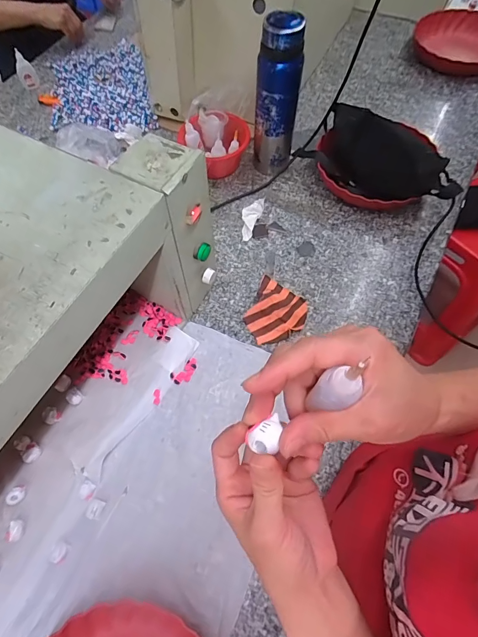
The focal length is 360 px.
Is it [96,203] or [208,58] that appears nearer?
[96,203]

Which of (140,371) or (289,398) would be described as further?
(140,371)

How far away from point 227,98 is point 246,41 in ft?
0.35

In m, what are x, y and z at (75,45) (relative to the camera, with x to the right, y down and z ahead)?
(-0.497, -0.816, 1.077)

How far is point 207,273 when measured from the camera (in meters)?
0.59

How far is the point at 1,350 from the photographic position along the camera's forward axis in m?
0.31

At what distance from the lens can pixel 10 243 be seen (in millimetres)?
364

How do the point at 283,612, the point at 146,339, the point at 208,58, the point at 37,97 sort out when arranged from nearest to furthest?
the point at 283,612 < the point at 146,339 < the point at 208,58 < the point at 37,97

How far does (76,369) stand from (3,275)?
26.6cm

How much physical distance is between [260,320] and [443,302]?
111.1 cm

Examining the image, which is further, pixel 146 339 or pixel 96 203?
pixel 146 339

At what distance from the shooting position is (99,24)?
3.690 ft

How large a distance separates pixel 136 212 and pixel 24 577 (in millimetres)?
498

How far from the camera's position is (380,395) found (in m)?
0.21

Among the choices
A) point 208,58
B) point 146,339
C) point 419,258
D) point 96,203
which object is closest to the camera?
point 96,203

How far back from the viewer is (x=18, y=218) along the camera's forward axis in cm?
37.9

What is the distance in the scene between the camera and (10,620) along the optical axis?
0.44 metres

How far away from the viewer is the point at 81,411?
1.806 ft

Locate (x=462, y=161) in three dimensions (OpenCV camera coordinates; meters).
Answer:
(0.485, -0.343, 0.842)

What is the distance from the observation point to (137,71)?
96.2 cm

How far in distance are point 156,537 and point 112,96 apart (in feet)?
3.19

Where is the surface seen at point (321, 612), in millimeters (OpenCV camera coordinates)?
(50, 187, 229)

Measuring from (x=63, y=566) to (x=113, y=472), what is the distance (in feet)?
0.43
